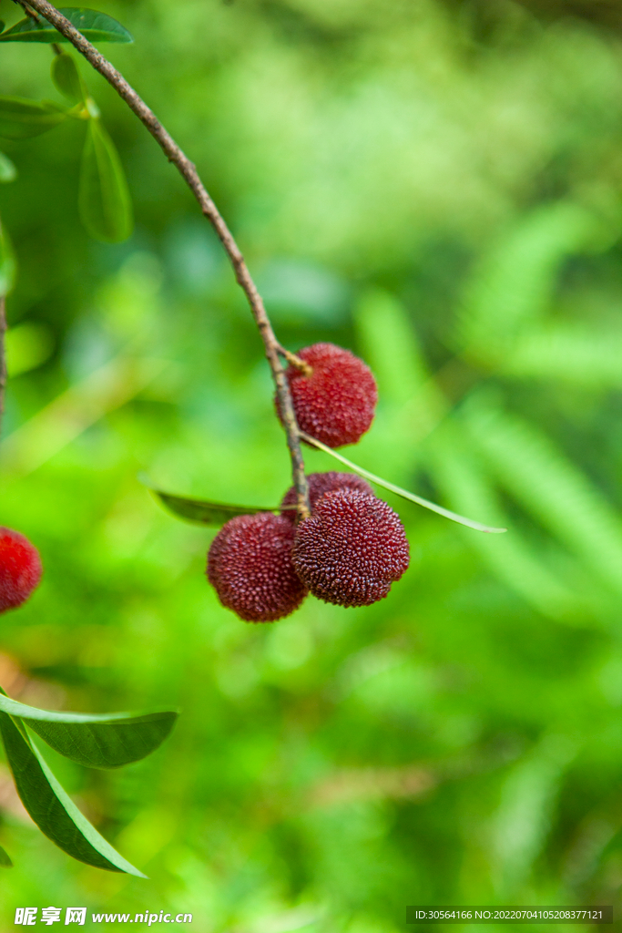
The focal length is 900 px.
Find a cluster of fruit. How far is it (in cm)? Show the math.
Location: (336, 520)
Opposite edges: (287, 614), (356, 358)
Size in the image = sqrt((356 - 287)^2 + (614 - 358)^2) = 265 px
Actual size ≈ 5.3 cm
Depth = focal length * actual size / size in the image = 900 * 5.3 / 265 = 18.0 cm
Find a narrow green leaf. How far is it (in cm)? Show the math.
Location: (402, 491)
Opposite edges: (300, 433), (499, 534)
Size in the image = sqrt((499 - 300)^2 + (534 - 433)^2) = 223 px
Actual size ≈ 4.0 cm
Depth = focal length * actual size / size in the image = 900 * 4.0 / 223 = 16.1 cm
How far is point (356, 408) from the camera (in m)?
0.194
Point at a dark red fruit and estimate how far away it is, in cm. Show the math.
Location: (351, 548)
Opposite edges: (322, 599), (378, 499)
Size in the image = sqrt((378 - 322)^2 + (599 - 499)^2) = 115 px
Actual size ≈ 2.1 cm
Depth = focal length * actual size / size in the image = 900 * 2.1 / 115 = 16.4 cm
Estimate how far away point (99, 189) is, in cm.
22.8
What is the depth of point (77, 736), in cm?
15.9
